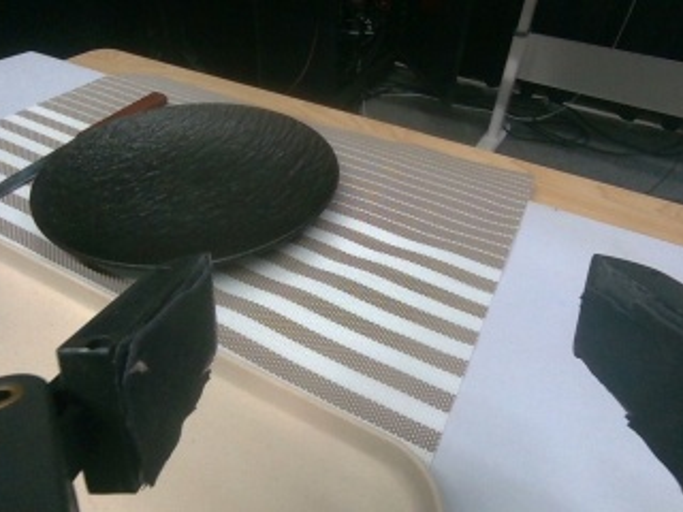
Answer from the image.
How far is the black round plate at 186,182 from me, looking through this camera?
Depth: 13.7 inches.
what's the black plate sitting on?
a brown and white striped mat
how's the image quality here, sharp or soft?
a bit soft and grainy
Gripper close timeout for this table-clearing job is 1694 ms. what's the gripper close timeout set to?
The gripper close timeout is 1694 ms.
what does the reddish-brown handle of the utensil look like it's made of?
The handle looks like it's made of wood.
